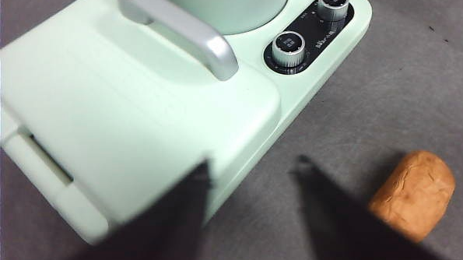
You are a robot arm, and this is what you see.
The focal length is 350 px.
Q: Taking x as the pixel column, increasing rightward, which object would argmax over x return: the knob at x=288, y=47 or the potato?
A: the potato
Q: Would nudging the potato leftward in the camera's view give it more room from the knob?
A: no
